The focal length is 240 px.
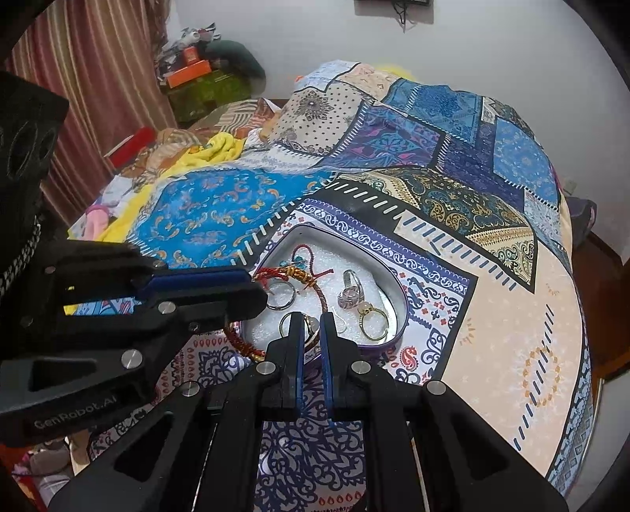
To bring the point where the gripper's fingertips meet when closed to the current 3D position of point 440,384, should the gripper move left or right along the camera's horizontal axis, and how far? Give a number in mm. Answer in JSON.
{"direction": "right", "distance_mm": 43}

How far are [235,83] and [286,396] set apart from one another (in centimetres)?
182.2

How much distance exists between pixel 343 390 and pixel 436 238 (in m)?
0.170

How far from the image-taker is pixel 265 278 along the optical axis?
0.482 ft

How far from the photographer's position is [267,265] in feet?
0.519

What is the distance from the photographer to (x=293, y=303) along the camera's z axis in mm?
151

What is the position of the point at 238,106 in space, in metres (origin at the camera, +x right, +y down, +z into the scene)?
(-0.318, -0.719, 0.941)

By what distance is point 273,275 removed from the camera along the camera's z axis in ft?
0.482

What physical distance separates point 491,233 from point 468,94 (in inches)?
22.39

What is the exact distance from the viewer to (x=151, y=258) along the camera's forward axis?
0.109 m

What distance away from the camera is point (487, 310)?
0.155 meters

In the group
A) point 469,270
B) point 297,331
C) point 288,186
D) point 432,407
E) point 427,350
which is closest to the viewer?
point 432,407

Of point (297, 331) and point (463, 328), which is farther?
point (463, 328)

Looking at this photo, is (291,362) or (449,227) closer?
(291,362)

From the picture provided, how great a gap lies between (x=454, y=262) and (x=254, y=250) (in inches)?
6.75

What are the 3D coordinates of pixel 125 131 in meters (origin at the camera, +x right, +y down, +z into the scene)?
(-1.310, -0.930, 1.204)

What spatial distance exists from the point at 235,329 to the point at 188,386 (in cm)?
6.3

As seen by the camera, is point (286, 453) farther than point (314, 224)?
No

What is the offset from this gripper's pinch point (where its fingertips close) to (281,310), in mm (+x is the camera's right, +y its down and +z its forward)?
(-16, -6, 19)

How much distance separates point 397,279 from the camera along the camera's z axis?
0.471 feet

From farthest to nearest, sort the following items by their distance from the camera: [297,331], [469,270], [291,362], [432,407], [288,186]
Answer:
1. [288,186]
2. [469,270]
3. [297,331]
4. [291,362]
5. [432,407]

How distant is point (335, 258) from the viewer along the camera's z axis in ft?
0.541

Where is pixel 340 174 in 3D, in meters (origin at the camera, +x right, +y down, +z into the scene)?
(0.036, -0.092, 0.248)

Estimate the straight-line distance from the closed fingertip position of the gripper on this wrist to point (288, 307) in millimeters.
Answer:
25

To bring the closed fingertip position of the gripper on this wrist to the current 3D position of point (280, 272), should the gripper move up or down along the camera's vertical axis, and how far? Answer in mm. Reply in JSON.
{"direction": "up", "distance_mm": 29}

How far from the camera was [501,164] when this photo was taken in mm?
382

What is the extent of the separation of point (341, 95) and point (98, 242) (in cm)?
58.0
